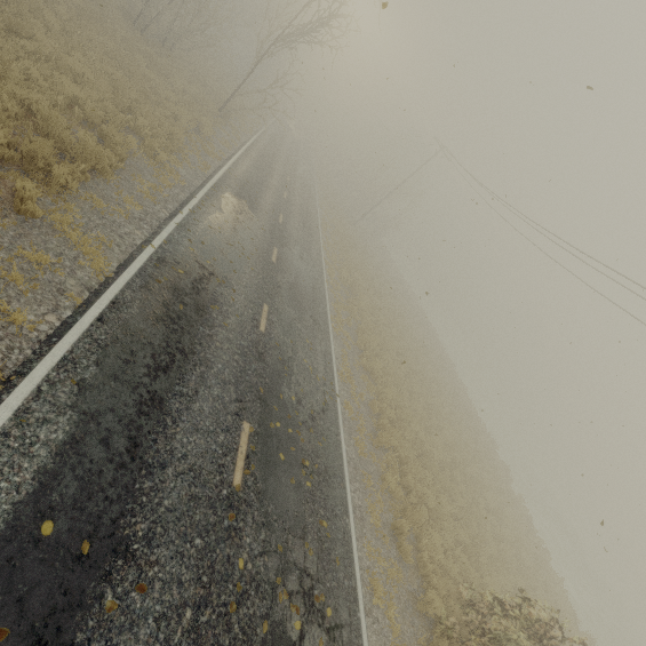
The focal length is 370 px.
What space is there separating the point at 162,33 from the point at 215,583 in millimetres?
25736

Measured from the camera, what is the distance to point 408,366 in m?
22.8

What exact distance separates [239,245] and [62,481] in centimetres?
995

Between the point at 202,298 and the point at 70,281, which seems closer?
the point at 70,281

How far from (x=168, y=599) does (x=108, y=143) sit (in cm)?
1120

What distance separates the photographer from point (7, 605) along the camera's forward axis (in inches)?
140

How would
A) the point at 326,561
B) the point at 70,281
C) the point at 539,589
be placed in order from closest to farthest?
the point at 70,281 → the point at 326,561 → the point at 539,589

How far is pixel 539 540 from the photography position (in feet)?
71.2

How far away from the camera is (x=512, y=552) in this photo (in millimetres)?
17006

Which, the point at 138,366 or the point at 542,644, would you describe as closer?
the point at 138,366

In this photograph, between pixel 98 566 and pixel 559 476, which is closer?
pixel 98 566

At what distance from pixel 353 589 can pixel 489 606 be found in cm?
427

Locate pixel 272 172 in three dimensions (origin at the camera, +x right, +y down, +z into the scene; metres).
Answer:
(-3.46, -10.33, 25.08)

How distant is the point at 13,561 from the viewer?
3777 millimetres

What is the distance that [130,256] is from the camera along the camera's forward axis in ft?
27.7

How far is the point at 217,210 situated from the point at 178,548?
37.7 feet

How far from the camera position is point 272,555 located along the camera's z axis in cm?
631

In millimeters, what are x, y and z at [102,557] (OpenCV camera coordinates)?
(-2687, 2848, 4380)

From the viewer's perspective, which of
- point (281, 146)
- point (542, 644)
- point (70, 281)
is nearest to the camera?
point (70, 281)

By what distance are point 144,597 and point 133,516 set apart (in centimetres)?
97

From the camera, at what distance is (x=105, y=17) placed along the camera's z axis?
1752 cm

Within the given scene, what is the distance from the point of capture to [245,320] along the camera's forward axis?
1034 centimetres
